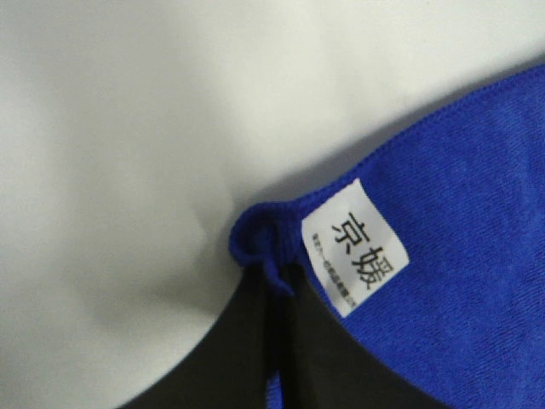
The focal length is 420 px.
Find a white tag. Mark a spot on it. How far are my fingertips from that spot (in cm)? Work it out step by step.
Where the fingertips would meet: pixel (270, 296), depth ≈ 12.1 cm
White tag: pixel (354, 250), depth ≈ 12.9 cm
Forward = object depth - fingertip depth = 12.9 - 12.1 = 0.8 cm
Right of the fingertips ≈ 2.6 cm
Down from the fingertips ≈ -1.2 cm
Distance = √(forward² + right² + down²) = √(0.8² + 2.6² + (-1.2)²) = 3.0 cm
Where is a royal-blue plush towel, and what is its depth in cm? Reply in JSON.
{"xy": [455, 183], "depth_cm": 14.0}
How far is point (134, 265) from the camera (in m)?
0.110
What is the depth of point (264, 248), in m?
0.121
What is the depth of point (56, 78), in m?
0.099
